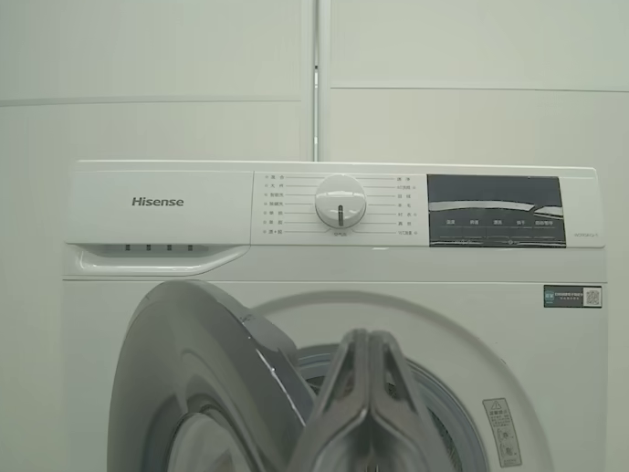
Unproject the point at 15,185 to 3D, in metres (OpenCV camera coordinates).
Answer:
(-0.690, -0.113, 1.117)

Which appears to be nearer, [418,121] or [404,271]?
[404,271]

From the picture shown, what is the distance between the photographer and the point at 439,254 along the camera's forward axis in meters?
0.454

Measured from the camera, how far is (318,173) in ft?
1.595

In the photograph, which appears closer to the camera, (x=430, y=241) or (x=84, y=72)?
(x=430, y=241)

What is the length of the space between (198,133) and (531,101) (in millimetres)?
765

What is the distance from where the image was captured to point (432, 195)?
473 mm

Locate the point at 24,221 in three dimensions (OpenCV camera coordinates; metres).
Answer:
(-0.671, -0.031, 1.109)

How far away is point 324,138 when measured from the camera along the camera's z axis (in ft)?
3.455

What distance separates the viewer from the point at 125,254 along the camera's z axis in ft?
1.602

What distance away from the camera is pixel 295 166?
493mm

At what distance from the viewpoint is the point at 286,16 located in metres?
1.094

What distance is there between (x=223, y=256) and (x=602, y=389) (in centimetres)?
42.0

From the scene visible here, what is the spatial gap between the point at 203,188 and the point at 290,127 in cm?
61.7

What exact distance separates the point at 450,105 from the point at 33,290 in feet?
3.472

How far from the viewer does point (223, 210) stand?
1.592 feet

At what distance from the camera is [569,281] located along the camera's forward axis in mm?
439

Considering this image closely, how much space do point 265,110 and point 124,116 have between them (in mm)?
323

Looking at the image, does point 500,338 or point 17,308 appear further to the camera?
point 17,308

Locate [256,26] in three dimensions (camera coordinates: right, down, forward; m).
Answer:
(-0.126, -0.472, 1.098)

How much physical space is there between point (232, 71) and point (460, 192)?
0.778m
